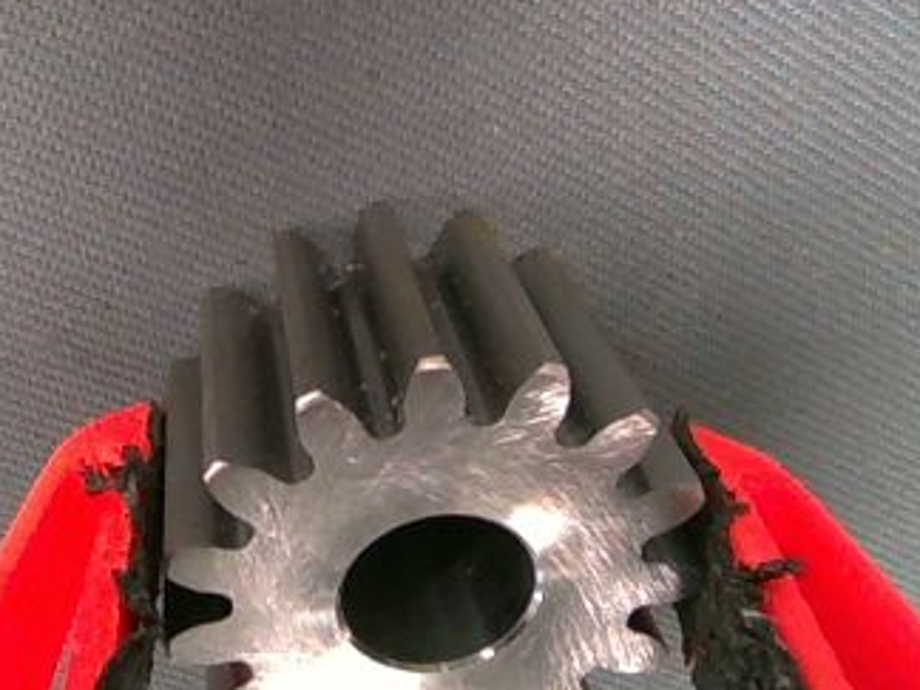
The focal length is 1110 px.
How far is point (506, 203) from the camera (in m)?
0.102
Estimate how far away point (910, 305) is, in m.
0.112
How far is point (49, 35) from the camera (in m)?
0.090
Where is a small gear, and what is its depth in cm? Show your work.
Location: (418, 557)
Edge pixels: (166, 495), (699, 495)
Span in pixels = 699 - 166 = 533 px
Real span ≈ 3.9 cm
Distance = focal length · real span / span in pixels = 1110 · 3.9 / 533 = 8.1 cm
